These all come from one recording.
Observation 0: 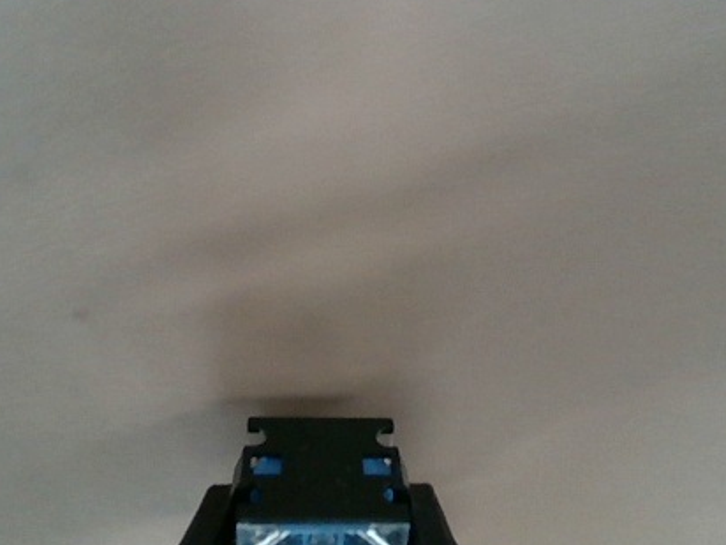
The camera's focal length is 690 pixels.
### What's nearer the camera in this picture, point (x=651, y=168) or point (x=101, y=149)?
point (x=101, y=149)

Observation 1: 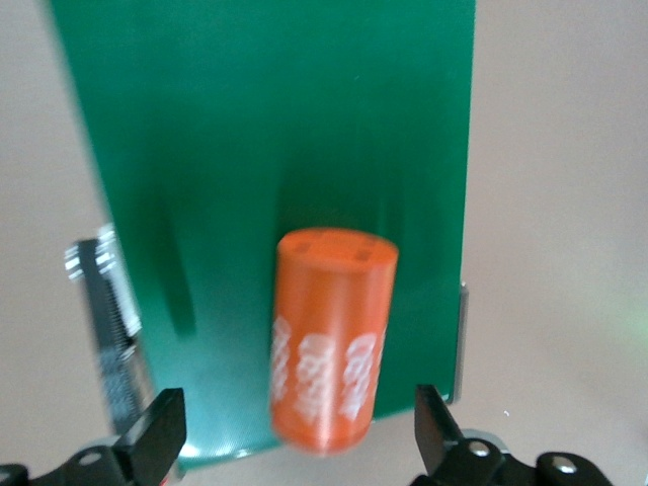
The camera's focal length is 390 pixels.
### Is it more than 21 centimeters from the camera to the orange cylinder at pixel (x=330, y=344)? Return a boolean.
false

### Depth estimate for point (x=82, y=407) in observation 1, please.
~23.9 centimeters

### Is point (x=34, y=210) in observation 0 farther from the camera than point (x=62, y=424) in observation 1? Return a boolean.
false

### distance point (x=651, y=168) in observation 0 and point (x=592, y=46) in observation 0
~3.2 centimeters

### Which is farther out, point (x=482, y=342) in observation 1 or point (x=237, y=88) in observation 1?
point (x=482, y=342) in observation 1

